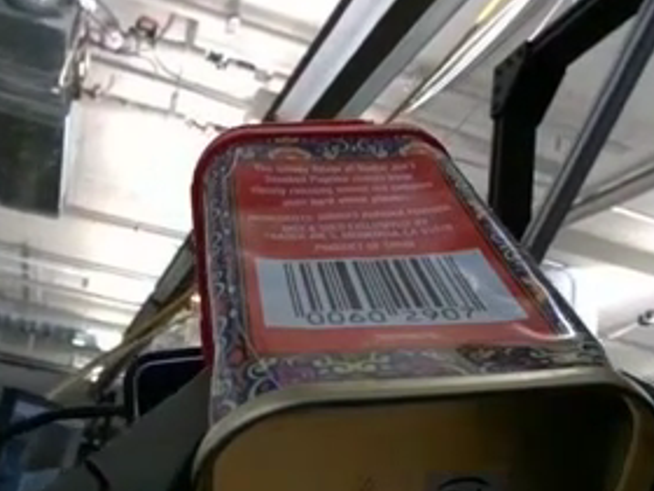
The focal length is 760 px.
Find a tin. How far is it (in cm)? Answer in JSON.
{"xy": [426, 461], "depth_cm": 7.7}
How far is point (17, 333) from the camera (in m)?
5.147
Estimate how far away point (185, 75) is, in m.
3.039
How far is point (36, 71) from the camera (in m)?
2.805
